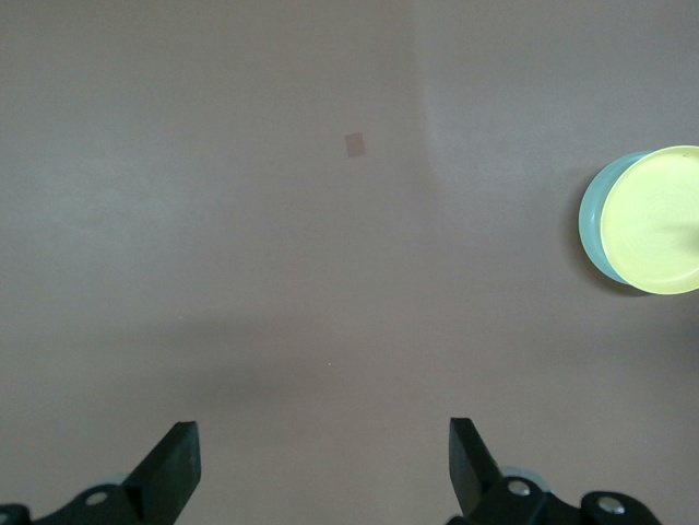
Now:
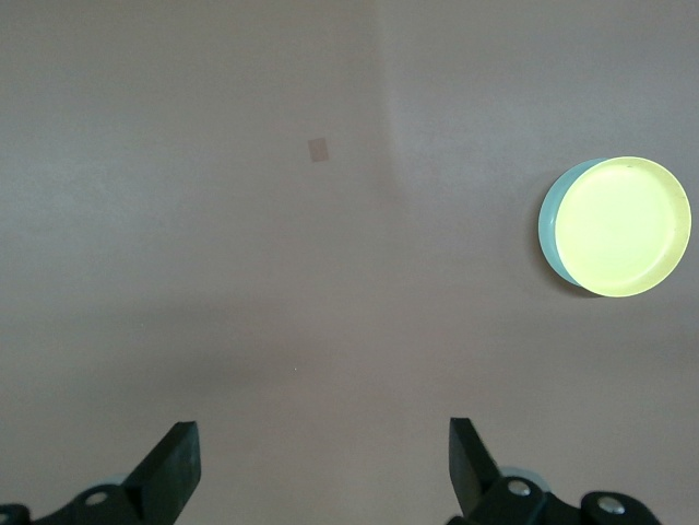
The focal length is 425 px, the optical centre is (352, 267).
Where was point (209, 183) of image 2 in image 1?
[247, 178]
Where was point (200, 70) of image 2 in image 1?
[241, 69]
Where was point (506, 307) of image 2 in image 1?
[546, 305]
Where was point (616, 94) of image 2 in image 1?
[662, 84]
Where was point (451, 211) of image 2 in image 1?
[488, 206]
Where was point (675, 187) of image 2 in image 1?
out of view
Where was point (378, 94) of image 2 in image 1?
[414, 89]
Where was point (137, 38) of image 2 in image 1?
[182, 40]
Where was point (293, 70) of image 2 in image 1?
[330, 67]
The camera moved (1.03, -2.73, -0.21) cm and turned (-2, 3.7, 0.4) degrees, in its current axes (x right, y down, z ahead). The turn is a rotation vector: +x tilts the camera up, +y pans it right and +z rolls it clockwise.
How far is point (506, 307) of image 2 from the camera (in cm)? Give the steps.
Same point in image 1: (546, 305)
Lens distortion: small
Without the rotation = (546, 305) rotated by (2, -3.7, -0.4) degrees = (514, 288)
Shift in y = 288 - 307 = -19 px
Pixels from centre = 288 - 267 = 21 px
Depth = (focal length * move down - pixels from centre * move ahead) / shift = (425 * (-2.73) - 21 * (-0.21)) / (-19) = (-1160.25 - (-4.41)) / (-19) = -1155.84 / (-19) = 60.8 cm
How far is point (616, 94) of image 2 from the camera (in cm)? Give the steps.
Same point in image 1: (662, 84)
Lens distortion: small
Without the rotation = (662, 84) rotated by (2, -3.7, -0.4) degrees = (625, 73)
Shift in y = 73 - 94 = -21 px
Pixels from centre = 73 - 267 = -194 px
Depth = (focal length * move down - pixels from centre * move ahead) / shift = (425 * (-2.73) - (-194) * (-0.21)) / (-21) = (-1160.25 - 40.74) / (-21) = -1200.99 / (-21) = 57.2 cm
